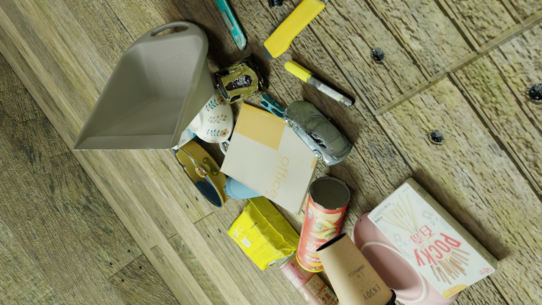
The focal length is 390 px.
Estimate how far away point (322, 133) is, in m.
0.58
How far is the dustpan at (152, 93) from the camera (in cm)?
69.6
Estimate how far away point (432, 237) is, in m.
0.53
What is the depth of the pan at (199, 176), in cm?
91.3
